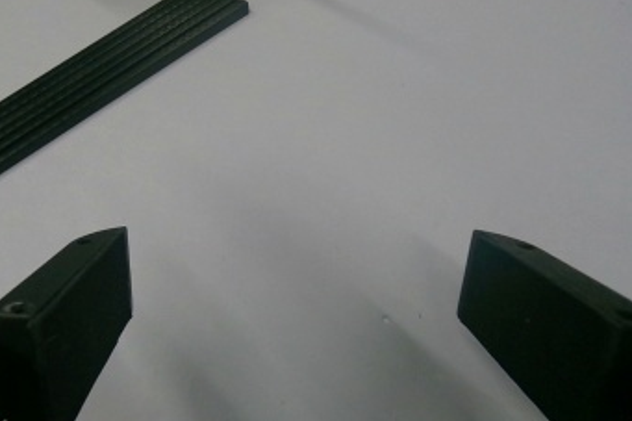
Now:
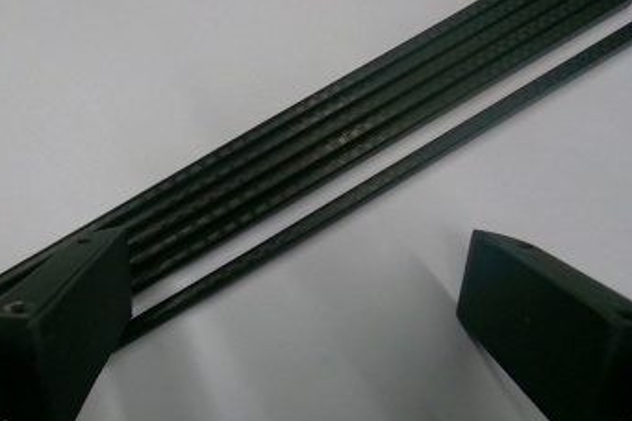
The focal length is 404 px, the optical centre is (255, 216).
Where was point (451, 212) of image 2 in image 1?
[83, 160]
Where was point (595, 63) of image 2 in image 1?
[207, 45]
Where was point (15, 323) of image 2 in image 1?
on the gripper
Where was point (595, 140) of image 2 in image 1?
[195, 93]
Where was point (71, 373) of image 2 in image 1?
on the gripper
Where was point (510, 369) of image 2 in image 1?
on the gripper
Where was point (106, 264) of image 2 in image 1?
on the gripper
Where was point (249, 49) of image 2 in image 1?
out of view
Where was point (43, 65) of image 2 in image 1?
out of view
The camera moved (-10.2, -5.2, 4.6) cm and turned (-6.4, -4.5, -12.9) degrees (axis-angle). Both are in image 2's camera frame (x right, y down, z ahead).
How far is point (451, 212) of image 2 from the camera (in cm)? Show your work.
Same point in image 1: (83, 160)
Lens distortion: small
With the camera's turn undone = (83, 160) rotated by (6.4, 4.5, 12.9) degrees = (137, 82)
Disparity in x = 137 − 451 = -314 px
Pixels from centre = 137 − 255 = -118 px
Depth = (focal length × move right − pixels from centre × move ahead) ÷ disparity = (404 × (-10.2) − (-118) × 4.6) ÷ (-314) = (-4120.8 − (-542.8)) ÷ (-314) = -3578 ÷ (-314) = 11.4 cm
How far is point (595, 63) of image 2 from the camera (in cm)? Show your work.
Same point in image 1: (207, 45)
Lens distortion: small
With the camera's turn undone = (207, 45) rotated by (6.4, 4.5, 12.9) degrees = (284, -14)
Disparity in x = 284 − 595 = -311 px
Pixels from centre = 284 − 255 = 29 px
Depth = (focal length × move right − pixels from centre × move ahead) ÷ disparity = (404 × (-10.2) − 29 × 4.6) ÷ (-311) = (-4120.8 − 133.4) ÷ (-311) = -4254.2 ÷ (-311) = 13.7 cm
